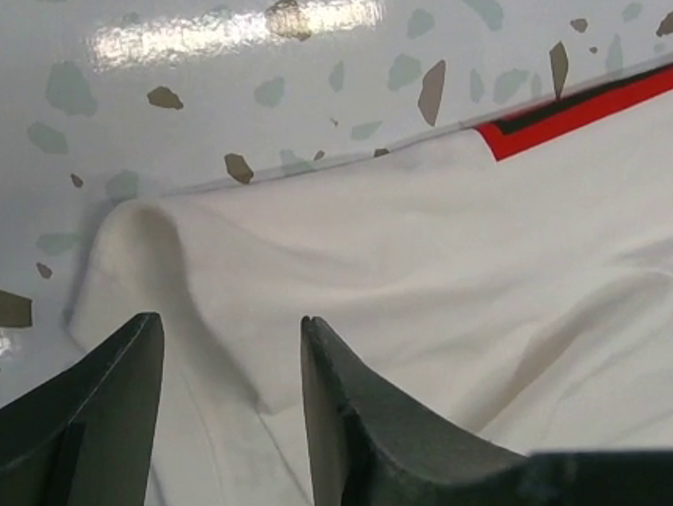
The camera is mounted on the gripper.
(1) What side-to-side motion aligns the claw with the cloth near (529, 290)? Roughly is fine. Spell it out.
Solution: Right: fourteen centimetres.
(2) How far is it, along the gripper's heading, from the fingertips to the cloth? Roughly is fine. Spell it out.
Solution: Ten centimetres.
